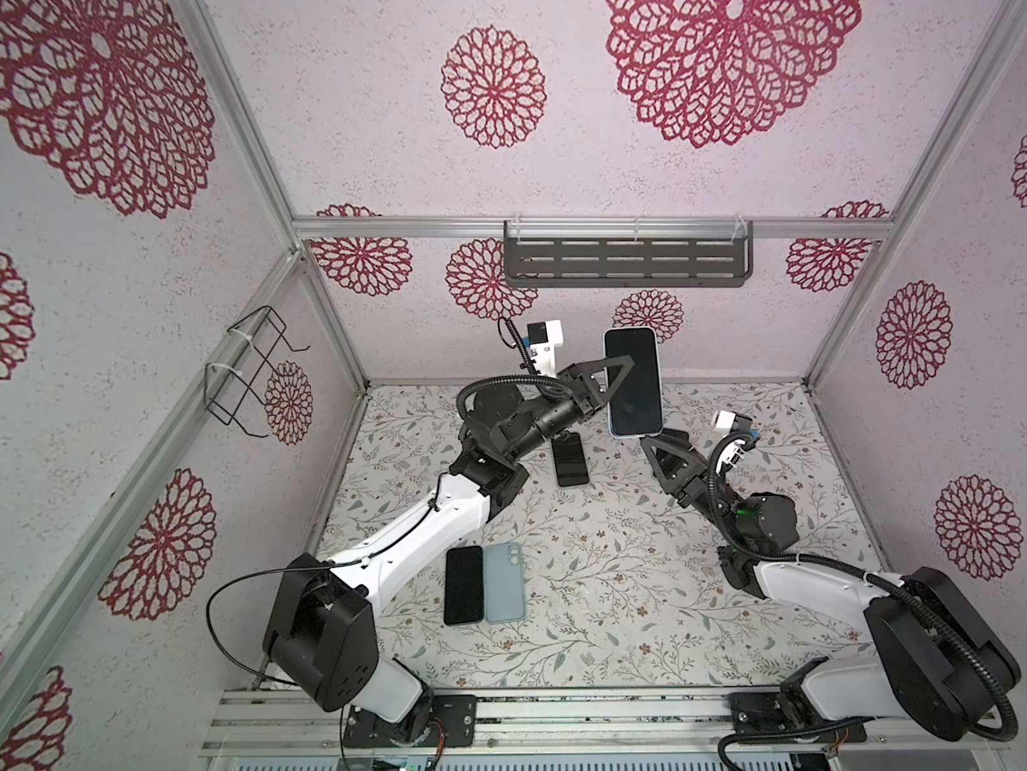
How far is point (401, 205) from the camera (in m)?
0.92
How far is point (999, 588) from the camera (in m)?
0.76
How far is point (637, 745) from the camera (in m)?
0.74
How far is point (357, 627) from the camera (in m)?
0.42
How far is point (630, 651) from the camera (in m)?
0.83
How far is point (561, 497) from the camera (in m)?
1.02
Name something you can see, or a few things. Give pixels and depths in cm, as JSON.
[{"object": "black phone removed from case", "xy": [464, 567], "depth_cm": 91.0}, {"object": "black phone", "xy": [570, 464], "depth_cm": 106.4}]
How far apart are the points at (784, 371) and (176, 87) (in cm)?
132.4
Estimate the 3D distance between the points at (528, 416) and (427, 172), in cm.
58.9
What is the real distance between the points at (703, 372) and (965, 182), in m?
0.62
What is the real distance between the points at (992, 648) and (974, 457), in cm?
47.7
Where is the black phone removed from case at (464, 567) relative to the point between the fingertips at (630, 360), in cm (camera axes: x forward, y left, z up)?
26.0, 28.1, -35.6
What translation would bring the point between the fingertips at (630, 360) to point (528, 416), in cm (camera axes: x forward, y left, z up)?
-8.4, 13.1, -7.7
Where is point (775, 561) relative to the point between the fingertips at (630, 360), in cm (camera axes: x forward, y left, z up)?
-3.9, -18.1, -26.2
